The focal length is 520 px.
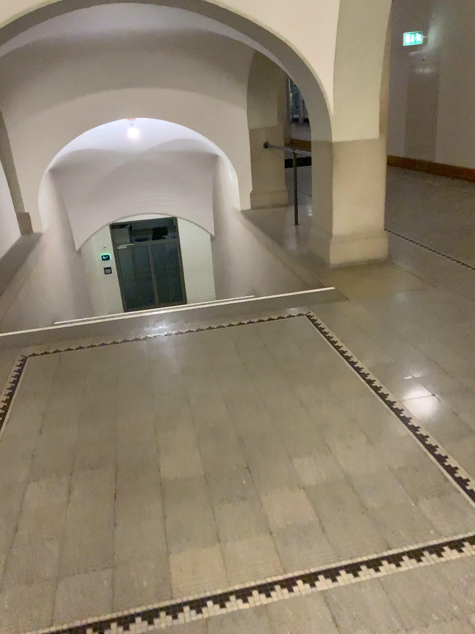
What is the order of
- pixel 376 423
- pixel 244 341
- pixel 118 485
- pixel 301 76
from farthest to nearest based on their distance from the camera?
pixel 301 76 → pixel 244 341 → pixel 376 423 → pixel 118 485

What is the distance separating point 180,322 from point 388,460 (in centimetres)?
207

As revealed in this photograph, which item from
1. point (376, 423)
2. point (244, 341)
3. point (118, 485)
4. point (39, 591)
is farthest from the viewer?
point (244, 341)

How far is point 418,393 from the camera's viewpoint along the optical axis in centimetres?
283

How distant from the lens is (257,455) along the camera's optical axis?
246 cm

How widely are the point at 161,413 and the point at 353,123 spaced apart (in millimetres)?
3214

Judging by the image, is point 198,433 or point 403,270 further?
point 403,270

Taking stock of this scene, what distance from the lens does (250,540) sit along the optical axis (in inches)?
78.3

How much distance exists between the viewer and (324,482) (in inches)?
88.5

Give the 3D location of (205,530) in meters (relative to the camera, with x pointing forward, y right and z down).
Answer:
(2.05, -0.12, 0.86)

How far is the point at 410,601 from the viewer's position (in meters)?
1.70

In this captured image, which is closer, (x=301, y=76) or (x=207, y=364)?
(x=207, y=364)

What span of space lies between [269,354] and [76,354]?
1362 millimetres

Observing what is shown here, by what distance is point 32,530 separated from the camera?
6.95 ft

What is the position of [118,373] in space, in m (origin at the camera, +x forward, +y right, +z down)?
(3.35, -0.75, 0.41)

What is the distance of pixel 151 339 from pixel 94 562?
200 cm

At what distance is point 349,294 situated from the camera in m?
4.30

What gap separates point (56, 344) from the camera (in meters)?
3.84

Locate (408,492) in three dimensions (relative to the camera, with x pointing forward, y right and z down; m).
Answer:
(2.16, 0.71, 0.75)

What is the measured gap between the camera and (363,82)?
4.55 m

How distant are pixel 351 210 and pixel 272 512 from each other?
3506mm

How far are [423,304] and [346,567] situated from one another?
256 centimetres

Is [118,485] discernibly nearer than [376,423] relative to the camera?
Yes
